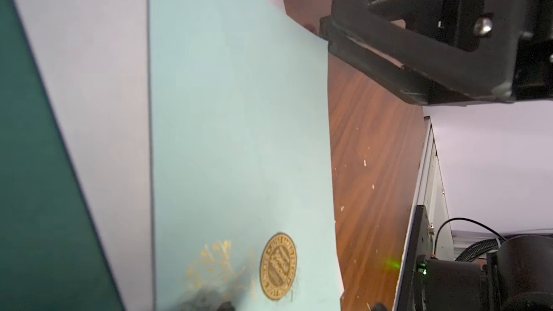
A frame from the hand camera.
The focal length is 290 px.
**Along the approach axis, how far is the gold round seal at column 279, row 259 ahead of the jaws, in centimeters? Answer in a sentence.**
The gripper's remaining advance to be level with the gold round seal at column 279, row 259 is 3.0 cm.

